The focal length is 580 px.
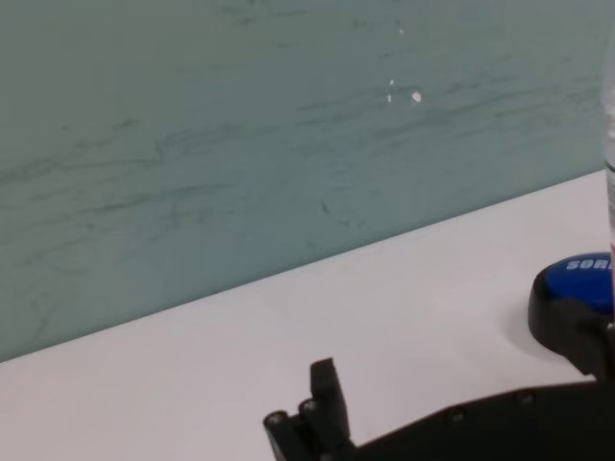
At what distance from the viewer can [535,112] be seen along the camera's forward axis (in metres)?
0.565

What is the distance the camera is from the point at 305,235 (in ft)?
1.741

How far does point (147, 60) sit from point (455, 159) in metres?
0.290

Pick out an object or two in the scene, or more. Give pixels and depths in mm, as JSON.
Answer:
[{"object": "blue button", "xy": [581, 288], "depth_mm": 324}]

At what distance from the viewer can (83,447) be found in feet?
1.152

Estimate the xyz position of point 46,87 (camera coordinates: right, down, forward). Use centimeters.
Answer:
(-19.8, -11.4, 43.1)

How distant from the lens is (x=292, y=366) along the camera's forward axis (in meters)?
0.383

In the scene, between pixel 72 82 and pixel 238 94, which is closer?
pixel 72 82

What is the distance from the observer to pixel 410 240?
1.765 feet

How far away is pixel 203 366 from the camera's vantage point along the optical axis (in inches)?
16.07

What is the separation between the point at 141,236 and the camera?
0.486m

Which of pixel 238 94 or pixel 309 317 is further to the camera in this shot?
pixel 238 94

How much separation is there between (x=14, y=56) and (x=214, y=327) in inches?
9.70

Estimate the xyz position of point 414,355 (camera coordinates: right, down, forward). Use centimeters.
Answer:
(6.3, 7.2, 36.5)

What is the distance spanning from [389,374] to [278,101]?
0.826ft

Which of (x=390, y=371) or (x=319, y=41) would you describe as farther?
(x=319, y=41)

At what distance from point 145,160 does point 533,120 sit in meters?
0.367

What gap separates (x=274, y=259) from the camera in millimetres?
529
